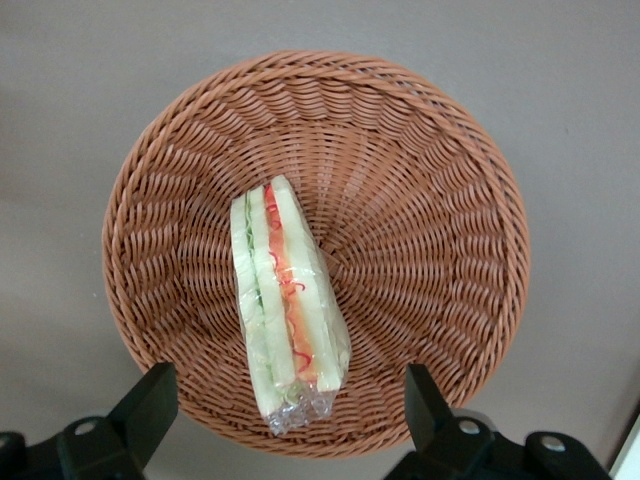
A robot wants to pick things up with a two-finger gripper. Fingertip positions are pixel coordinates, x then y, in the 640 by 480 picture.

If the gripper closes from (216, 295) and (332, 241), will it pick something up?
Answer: Yes

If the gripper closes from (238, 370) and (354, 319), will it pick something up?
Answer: Yes

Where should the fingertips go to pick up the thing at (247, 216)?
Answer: [[230, 366], [362, 314]]

